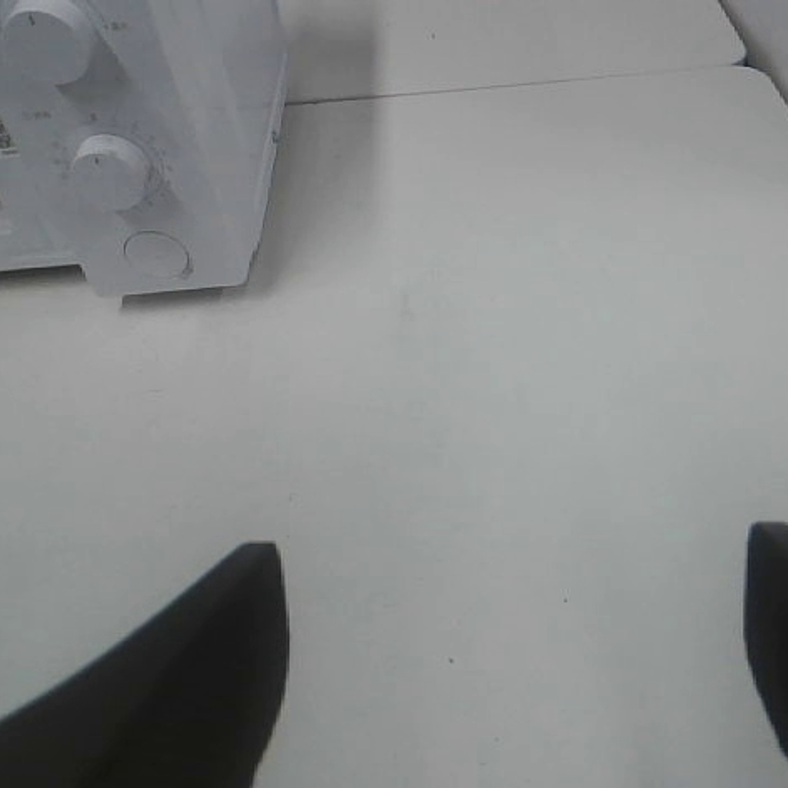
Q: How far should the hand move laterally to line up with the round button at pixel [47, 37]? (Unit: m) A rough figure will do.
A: left by 0.21
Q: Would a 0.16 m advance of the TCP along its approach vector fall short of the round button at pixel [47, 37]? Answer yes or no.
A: yes
